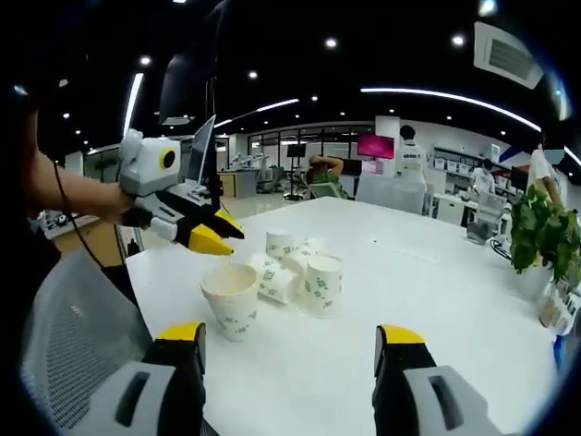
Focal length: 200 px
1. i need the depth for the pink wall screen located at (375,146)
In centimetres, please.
275.0 centimetres.
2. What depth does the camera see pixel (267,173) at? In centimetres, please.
532.2 centimetres.
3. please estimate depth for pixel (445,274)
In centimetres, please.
36.6 centimetres.
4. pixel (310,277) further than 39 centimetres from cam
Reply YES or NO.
NO.
